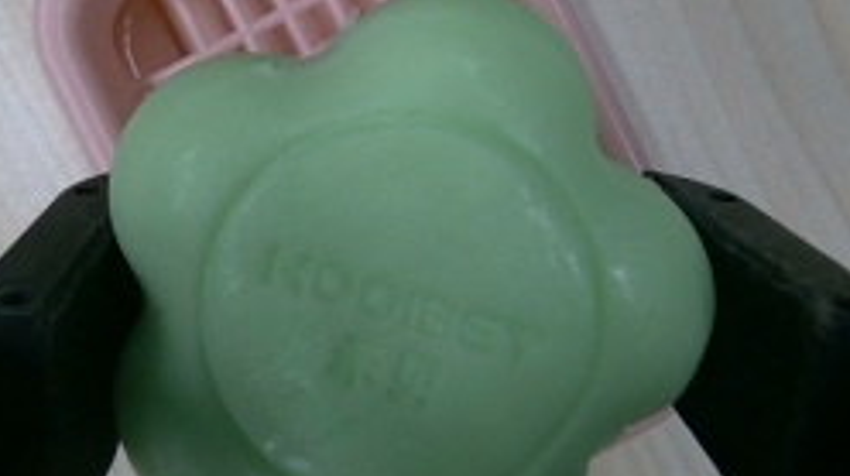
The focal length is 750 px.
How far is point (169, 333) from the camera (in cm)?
6.9
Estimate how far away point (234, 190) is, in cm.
6.5
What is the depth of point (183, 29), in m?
0.14
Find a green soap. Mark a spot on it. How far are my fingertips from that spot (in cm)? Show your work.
Where the fingertips would meet: pixel (376, 203), depth: about 11.2 cm
Green soap: pixel (426, 282), depth: about 6.1 cm
Ahead = object depth - fingertip depth = 6.1 - 11.2 = -5.1 cm
Right of the fingertips: about 0.0 cm
Down from the fingertips: about 0.4 cm
Total distance = sqrt(ahead^2 + right^2 + down^2) = sqrt((-5.1)^2 + 0.0^2 + 0.4^2) = 5.1 cm
